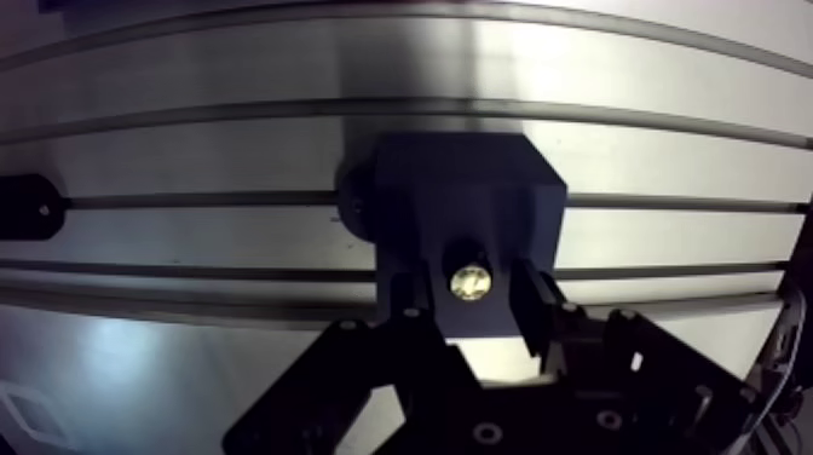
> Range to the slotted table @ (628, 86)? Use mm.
213 millimeters.
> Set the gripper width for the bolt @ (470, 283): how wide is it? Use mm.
16 millimeters.
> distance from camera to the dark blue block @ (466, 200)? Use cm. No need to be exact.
17 centimeters.
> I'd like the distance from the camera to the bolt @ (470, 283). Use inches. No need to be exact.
7 inches.
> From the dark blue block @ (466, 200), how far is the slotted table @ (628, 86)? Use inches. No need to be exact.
5 inches.
